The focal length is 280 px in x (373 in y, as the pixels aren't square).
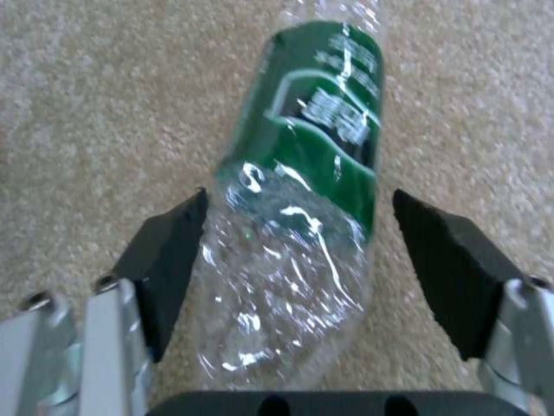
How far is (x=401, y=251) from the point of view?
0.149 m

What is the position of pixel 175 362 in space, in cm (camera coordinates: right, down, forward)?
(-5.0, 5.7, 13.8)

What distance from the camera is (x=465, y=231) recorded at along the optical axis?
0.314ft

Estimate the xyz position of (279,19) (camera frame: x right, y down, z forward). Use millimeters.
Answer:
(1, -99, 195)

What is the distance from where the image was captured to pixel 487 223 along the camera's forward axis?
0.495 feet

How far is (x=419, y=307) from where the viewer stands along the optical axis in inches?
5.53

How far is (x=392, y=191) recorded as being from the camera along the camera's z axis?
159 mm

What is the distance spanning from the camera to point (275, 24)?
19.3cm

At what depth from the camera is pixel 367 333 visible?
0.455 ft

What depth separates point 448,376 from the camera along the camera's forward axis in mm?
132

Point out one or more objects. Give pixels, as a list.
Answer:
- floor (87, 116)
- small bottle (306, 190)
